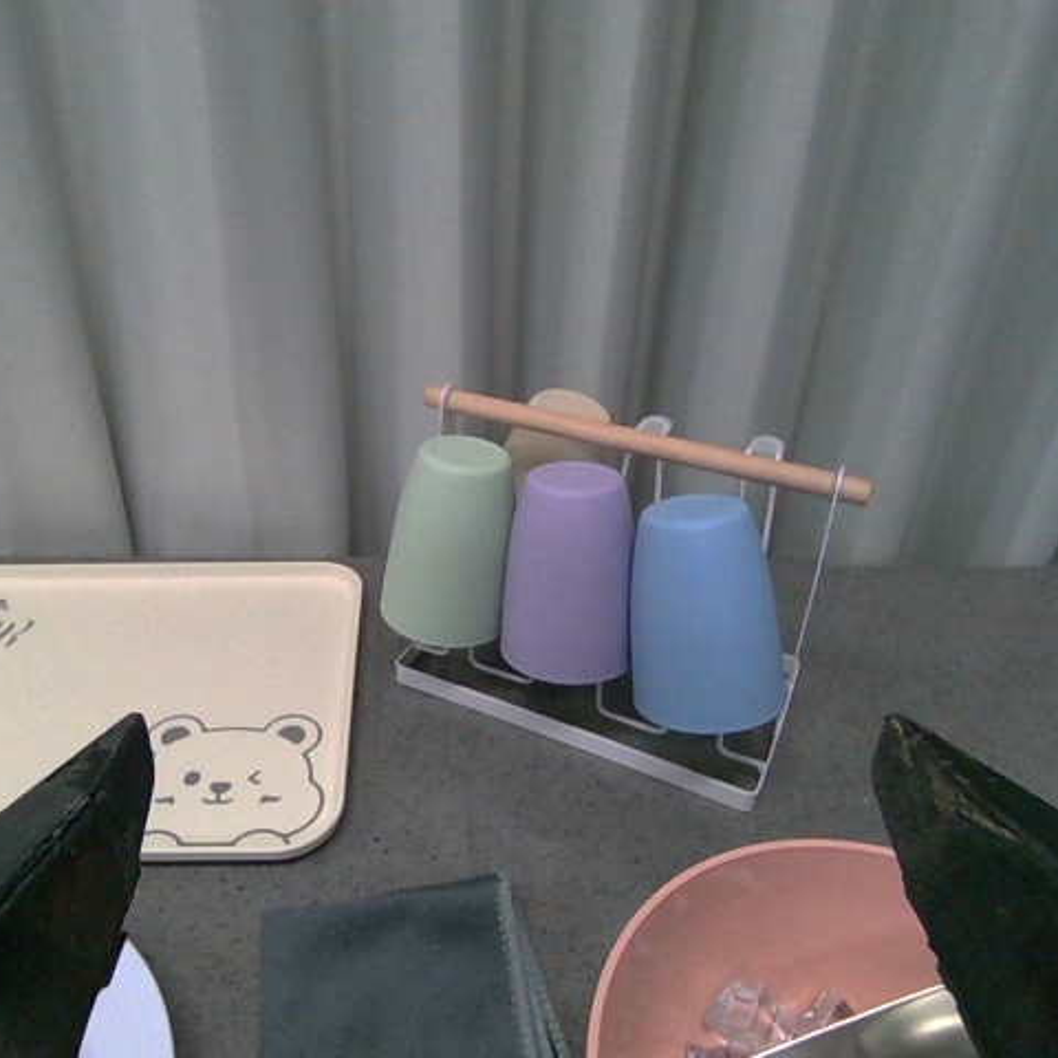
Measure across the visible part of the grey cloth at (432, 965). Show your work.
Physical span ≈ 12.2 cm
Edges: (261, 965), (538, 965)
Span in the image = 538 - 261 = 277 px
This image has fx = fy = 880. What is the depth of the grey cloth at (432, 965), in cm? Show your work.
Distance from the camera = focal length * physical span / span in the image = 880 * 12.2 / 277 = 38.8 cm
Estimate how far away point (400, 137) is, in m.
0.567
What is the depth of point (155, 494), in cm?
69.0
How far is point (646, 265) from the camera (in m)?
0.627
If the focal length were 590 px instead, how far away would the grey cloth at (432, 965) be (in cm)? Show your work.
Distance from the camera = focal length * physical span / span in the image = 590 * 12.2 / 277 = 26.0 cm
